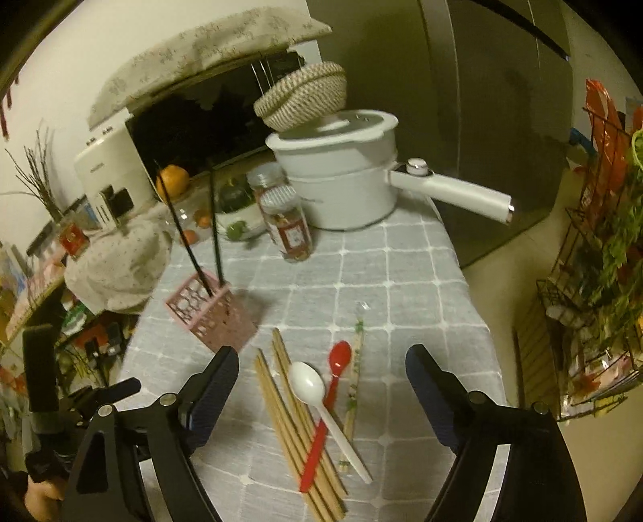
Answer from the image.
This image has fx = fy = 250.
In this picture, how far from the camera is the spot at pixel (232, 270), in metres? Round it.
0.43 metres

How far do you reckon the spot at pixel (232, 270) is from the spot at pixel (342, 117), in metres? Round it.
0.34 metres

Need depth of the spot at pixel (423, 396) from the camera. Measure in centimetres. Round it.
9 centimetres

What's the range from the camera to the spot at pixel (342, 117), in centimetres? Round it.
37 centimetres

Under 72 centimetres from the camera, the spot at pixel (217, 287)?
yes

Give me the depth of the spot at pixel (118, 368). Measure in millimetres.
689 millimetres

